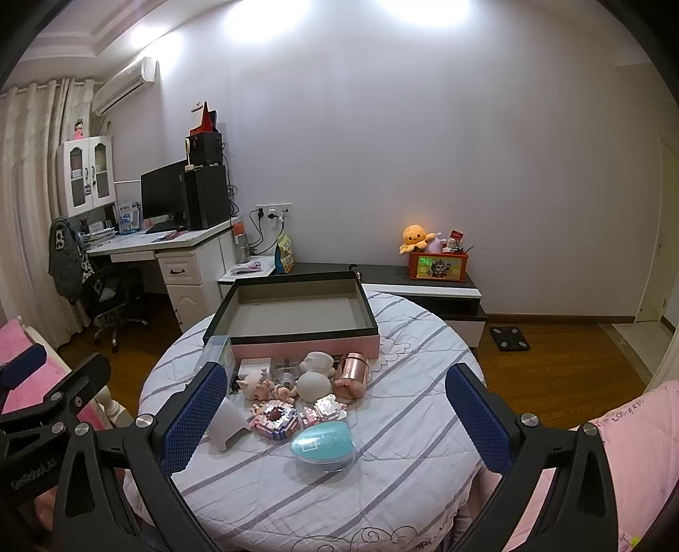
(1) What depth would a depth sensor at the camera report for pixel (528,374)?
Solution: approximately 115cm
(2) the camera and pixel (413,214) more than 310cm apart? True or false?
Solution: false
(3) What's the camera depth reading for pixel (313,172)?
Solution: approximately 145cm
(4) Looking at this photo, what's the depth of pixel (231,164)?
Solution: approximately 149cm
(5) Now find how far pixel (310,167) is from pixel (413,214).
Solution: approximately 67cm
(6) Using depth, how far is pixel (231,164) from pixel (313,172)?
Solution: approximately 56cm
